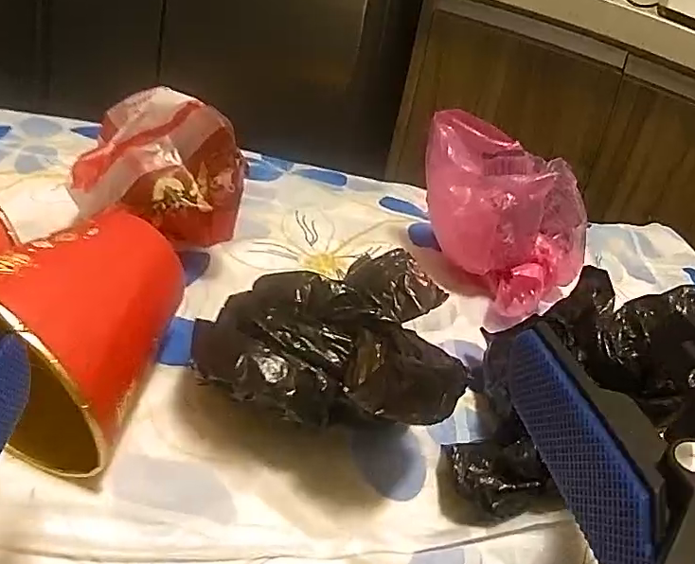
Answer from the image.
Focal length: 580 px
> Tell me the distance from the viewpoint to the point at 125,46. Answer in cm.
91.6 cm.
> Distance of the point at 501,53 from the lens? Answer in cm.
78.5 cm.
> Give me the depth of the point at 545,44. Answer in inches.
29.5 in.
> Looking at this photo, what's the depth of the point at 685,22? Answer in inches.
33.4 in.
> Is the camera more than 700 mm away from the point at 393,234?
No.
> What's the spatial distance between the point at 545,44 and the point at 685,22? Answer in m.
0.362 m.
